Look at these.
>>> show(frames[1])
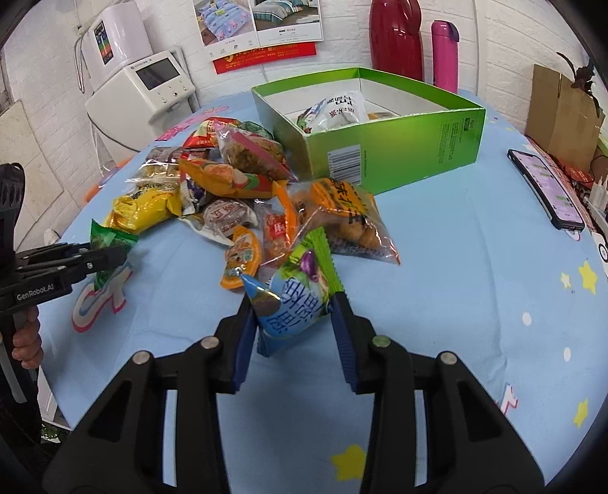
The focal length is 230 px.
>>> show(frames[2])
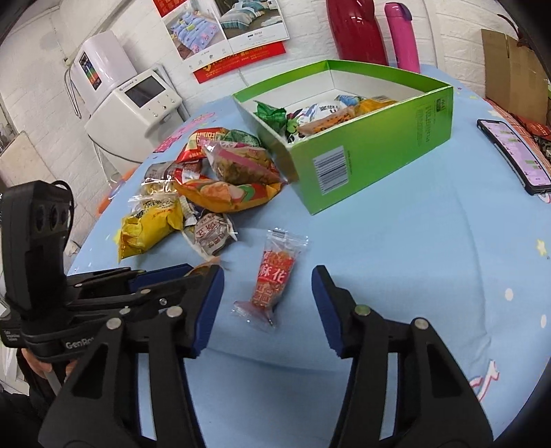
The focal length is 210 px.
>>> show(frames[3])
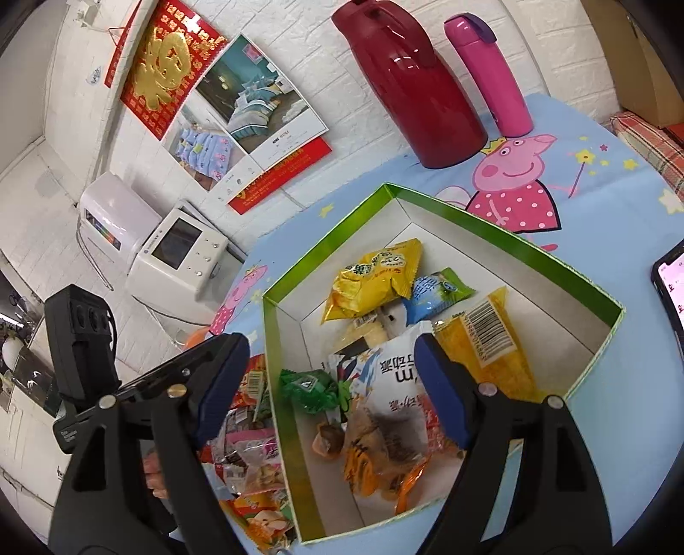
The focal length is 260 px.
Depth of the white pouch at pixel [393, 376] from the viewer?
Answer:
0.169 meters
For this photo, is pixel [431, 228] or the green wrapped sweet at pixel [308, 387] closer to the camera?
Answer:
the green wrapped sweet at pixel [308, 387]
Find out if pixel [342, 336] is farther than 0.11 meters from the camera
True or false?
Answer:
true
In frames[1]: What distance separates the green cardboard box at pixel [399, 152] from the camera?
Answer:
0.166 meters
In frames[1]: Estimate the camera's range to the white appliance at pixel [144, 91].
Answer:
0.509 meters
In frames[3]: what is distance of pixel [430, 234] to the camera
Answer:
0.289 meters
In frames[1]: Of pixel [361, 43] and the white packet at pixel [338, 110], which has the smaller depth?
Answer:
the white packet at pixel [338, 110]
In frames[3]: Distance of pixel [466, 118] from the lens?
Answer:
0.305 meters
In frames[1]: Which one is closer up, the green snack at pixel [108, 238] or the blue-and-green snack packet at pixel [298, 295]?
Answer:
the blue-and-green snack packet
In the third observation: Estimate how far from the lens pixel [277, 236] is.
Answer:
0.678 meters
